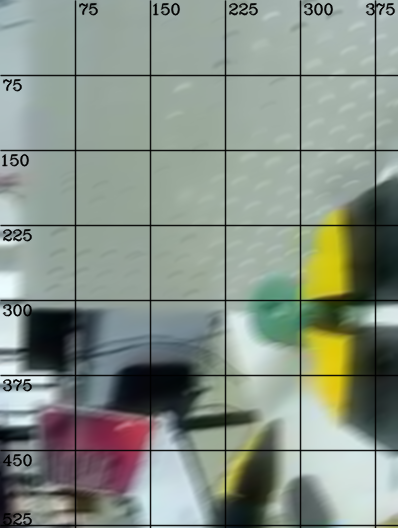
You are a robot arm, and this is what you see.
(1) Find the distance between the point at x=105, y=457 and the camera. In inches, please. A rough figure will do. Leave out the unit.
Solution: 29
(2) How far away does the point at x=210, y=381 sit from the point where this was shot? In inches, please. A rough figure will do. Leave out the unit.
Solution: 101
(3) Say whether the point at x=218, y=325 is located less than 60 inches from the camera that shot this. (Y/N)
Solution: N.
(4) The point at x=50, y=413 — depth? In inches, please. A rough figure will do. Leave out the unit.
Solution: 25
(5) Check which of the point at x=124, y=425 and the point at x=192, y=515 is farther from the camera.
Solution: point at x=124, y=425
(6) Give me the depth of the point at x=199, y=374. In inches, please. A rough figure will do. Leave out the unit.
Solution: 107
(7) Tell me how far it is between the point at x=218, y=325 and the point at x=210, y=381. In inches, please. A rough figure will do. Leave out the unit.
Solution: 15
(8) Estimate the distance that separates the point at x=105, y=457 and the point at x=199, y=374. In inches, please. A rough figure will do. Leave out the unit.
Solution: 80
